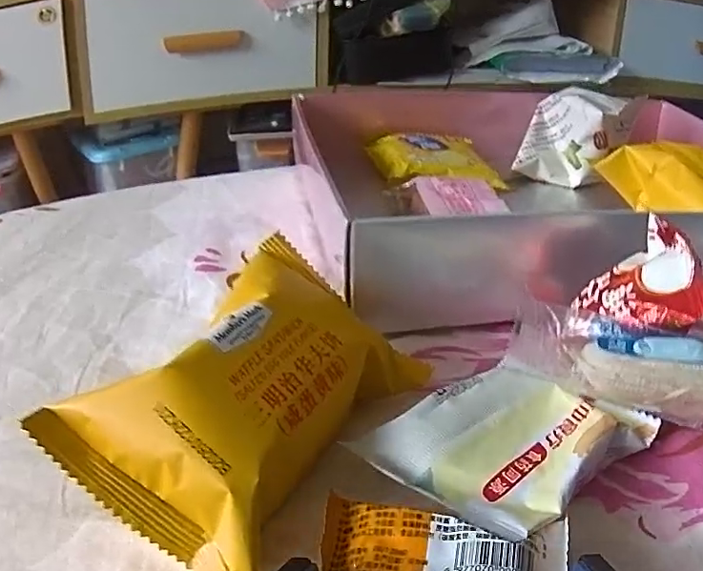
- distance camera to the big yellow waffle bag near <221, 422>: 6.7 inches
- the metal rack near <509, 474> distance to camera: not visible
